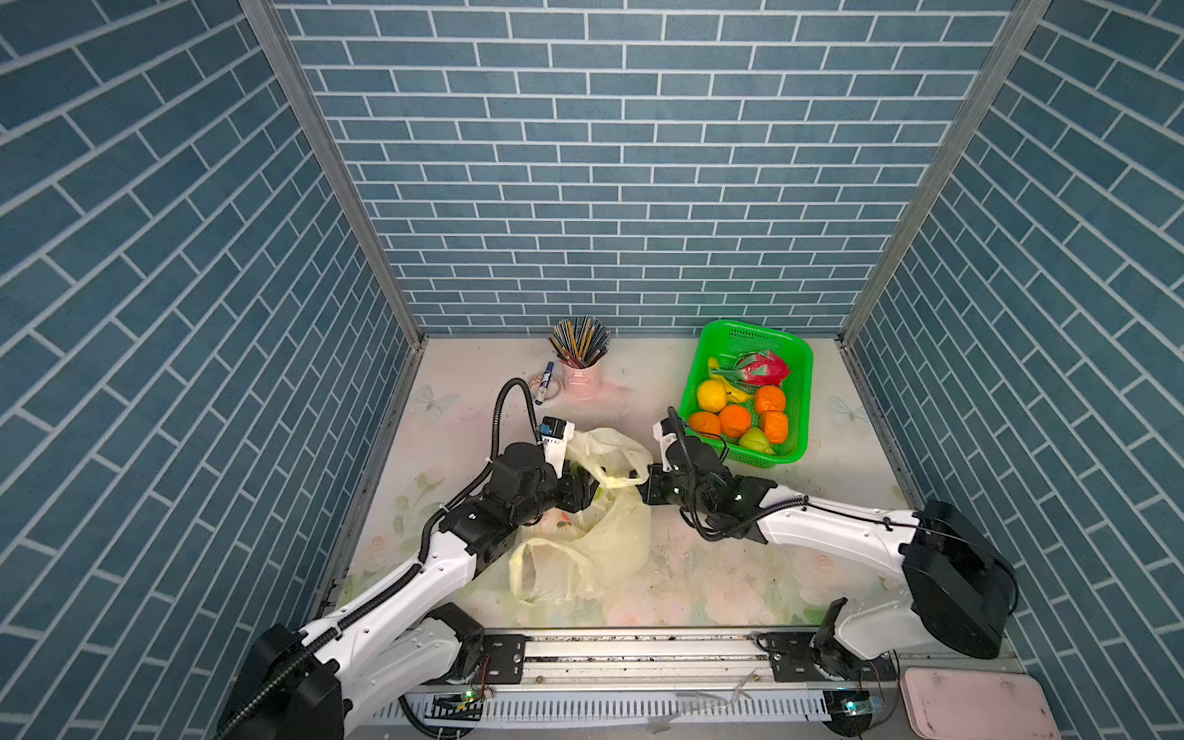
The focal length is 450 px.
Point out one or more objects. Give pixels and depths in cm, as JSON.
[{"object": "red dragon fruit", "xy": [758, 368], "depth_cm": 106.5}, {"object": "bundle of coloured pencils", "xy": [581, 343], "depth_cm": 105.6}]
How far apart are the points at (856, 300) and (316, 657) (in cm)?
127.7
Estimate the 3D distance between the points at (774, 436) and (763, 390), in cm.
12.9
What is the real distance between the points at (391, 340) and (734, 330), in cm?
87.7
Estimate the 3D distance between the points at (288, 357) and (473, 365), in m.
0.44
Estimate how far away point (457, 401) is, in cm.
110.4
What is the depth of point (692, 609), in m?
0.81
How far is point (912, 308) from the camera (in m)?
1.01
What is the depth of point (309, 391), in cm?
84.2
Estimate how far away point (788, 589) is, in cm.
83.3
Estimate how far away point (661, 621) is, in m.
0.79
